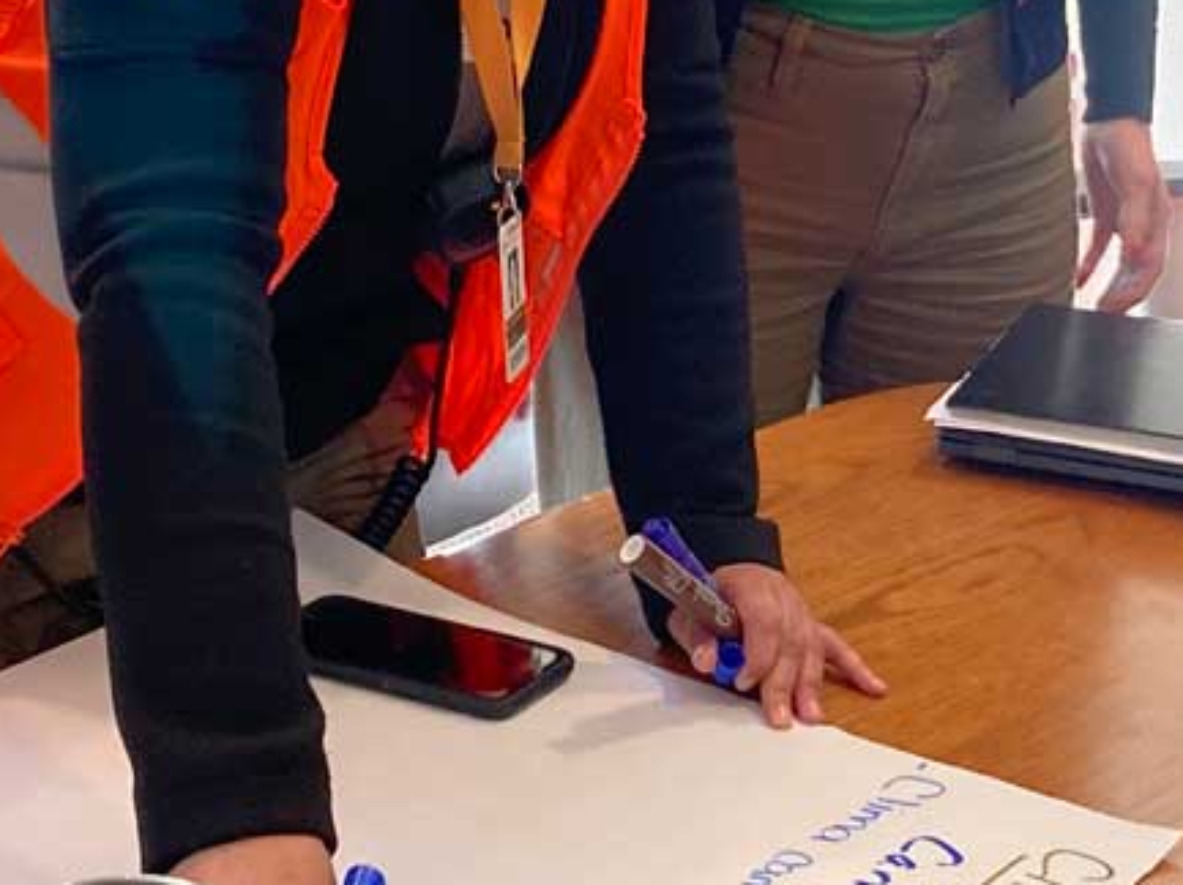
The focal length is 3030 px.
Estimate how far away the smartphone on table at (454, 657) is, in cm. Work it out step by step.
Edges: (301, 613), (568, 678)
Real span ≈ 13.8 cm
Span in the image = √((568 - 301)² + (678 - 613)²) = 275 px
Depth = focal length × real span / span in the image = 3030 × 13.8 / 275 = 152.1 cm
